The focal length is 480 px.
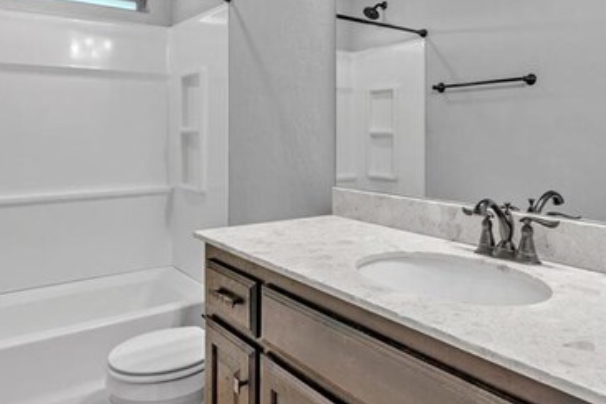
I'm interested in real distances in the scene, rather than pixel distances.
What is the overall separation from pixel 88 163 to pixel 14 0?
1.00 m

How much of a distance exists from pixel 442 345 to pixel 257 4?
6.04 feet

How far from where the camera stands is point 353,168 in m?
1.82

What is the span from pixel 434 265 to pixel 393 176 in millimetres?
455

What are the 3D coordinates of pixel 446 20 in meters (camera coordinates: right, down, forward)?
(0.45, -0.57, 1.46)

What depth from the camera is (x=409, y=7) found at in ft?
5.09

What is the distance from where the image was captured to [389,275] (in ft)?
4.33

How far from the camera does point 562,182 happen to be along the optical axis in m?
1.22

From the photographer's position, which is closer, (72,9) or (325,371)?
(325,371)

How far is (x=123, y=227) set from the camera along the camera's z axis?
3.09 meters

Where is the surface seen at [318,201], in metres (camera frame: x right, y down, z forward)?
(0.06, -0.01, 1.95)

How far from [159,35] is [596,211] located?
8.97 feet

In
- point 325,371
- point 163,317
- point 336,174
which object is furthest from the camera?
point 163,317

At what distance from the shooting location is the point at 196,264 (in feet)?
9.55

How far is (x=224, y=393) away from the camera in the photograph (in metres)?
1.44

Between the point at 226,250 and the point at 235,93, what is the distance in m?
1.21

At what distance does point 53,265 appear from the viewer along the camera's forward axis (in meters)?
2.88

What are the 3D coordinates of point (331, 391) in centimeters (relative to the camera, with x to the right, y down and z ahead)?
(6, 39, 105)

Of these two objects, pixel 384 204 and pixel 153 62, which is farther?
pixel 153 62

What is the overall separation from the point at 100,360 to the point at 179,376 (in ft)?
2.18

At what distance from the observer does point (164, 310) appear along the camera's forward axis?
2.52 meters

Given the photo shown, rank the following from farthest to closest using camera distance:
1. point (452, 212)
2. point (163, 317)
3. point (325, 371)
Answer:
point (163, 317)
point (452, 212)
point (325, 371)

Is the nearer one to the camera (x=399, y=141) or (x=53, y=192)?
(x=399, y=141)
